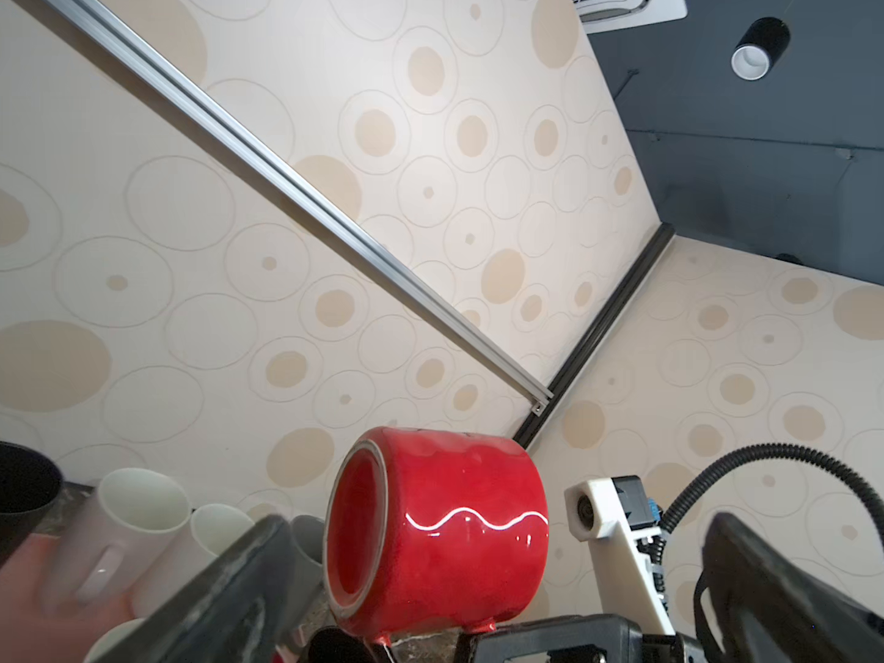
How wide does the mug measure? Roughly is fine.
I'd put it at 111 mm.

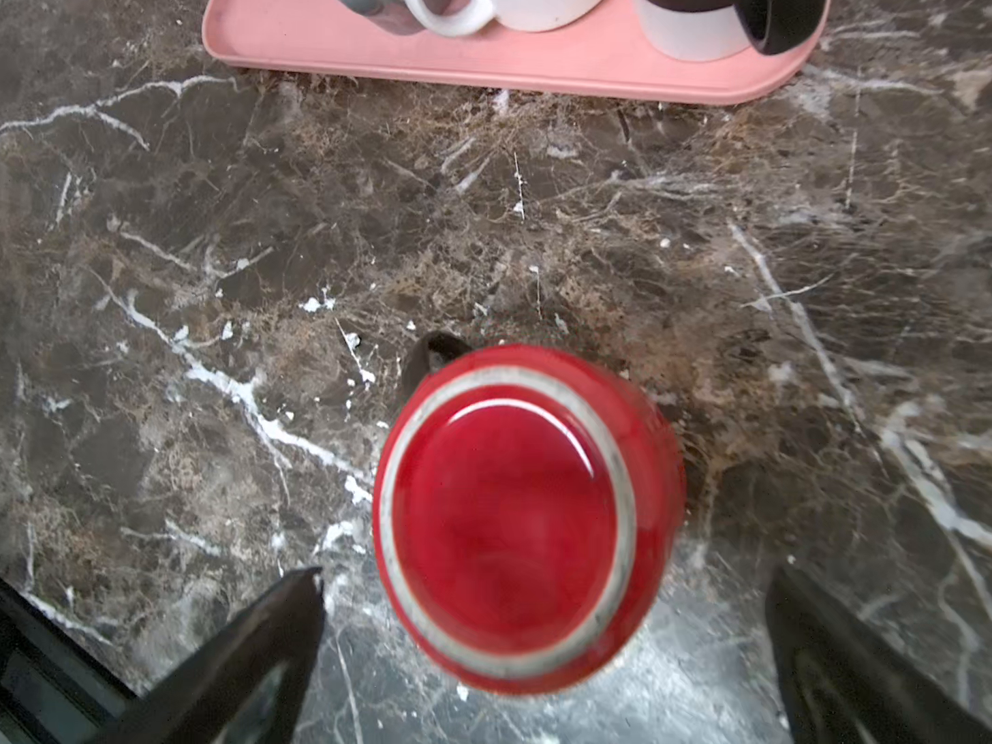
How wide does the red mug measure? Roughly is fine.
I'd put it at 77 mm.

